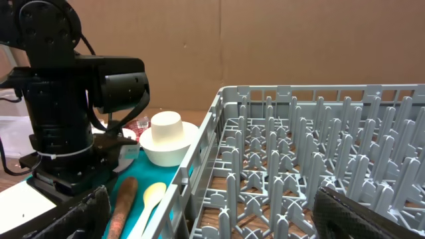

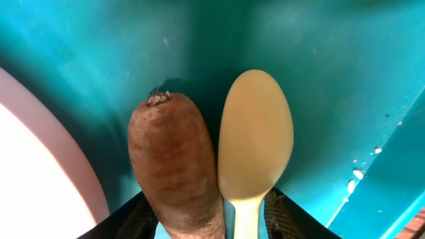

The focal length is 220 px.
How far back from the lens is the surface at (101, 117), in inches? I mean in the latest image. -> Approximately 3.2 inches.
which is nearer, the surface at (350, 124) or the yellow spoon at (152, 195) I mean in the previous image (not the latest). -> The yellow spoon at (152, 195), by the look of it.
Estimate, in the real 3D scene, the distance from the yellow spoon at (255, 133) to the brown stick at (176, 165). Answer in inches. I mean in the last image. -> My estimate is 1.1 inches.
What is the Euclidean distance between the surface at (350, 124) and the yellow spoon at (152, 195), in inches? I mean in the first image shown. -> Close to 15.9 inches.
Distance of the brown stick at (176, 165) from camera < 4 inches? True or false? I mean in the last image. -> True.
